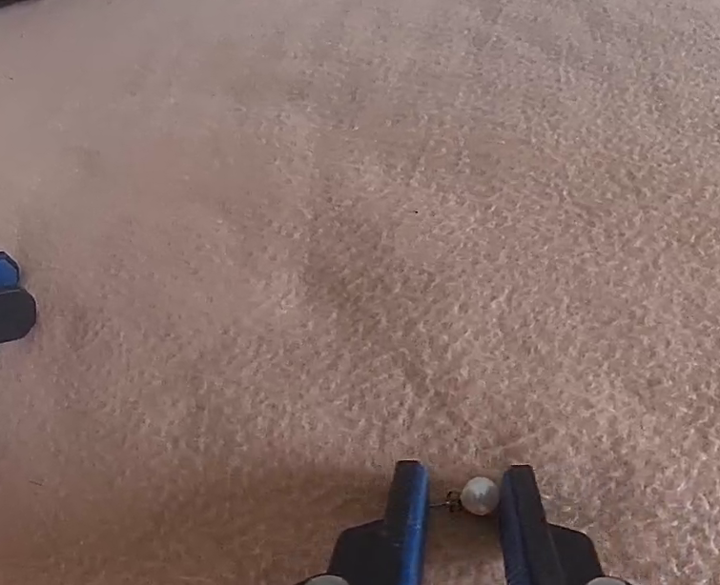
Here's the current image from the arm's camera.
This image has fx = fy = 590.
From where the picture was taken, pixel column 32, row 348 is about 6.7in away.
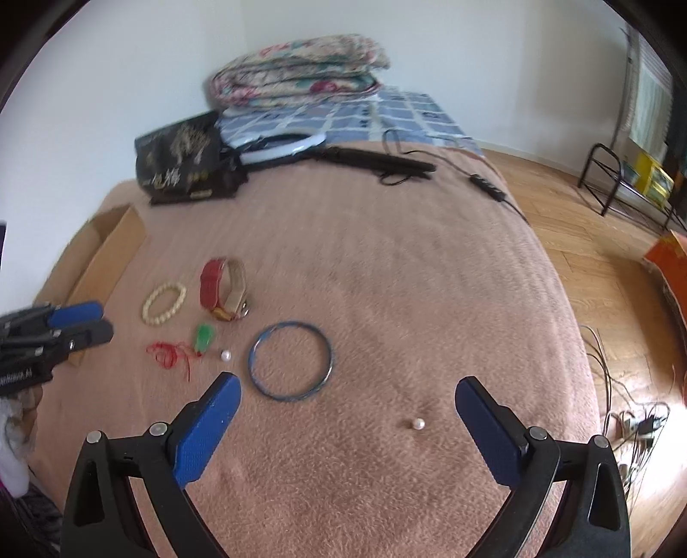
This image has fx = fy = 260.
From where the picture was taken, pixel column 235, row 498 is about 5.5in away.
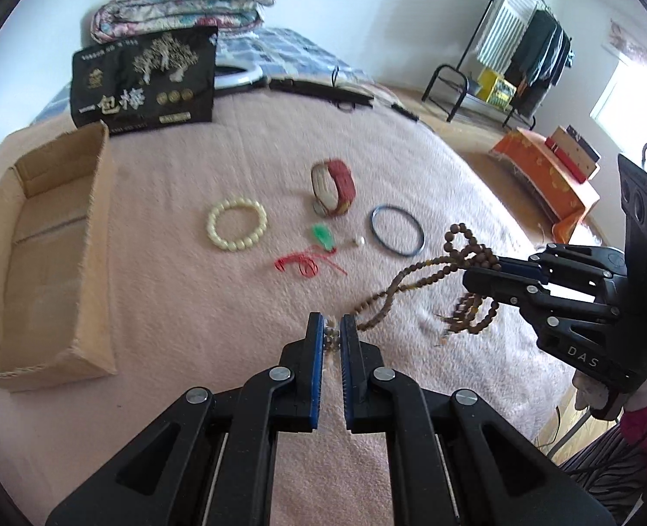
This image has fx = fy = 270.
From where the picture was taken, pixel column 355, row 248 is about 10.3in away.
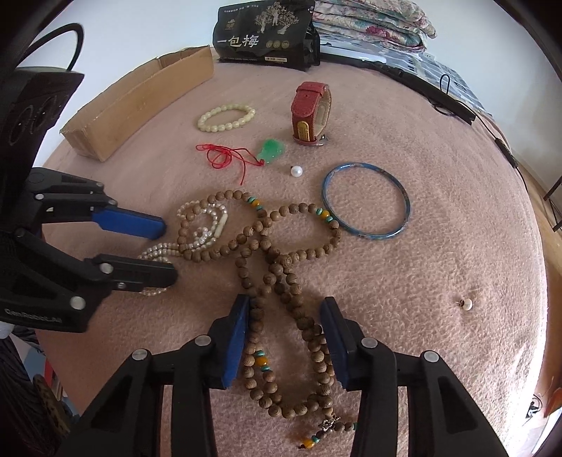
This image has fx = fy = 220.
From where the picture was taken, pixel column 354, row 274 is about 4.9in away.
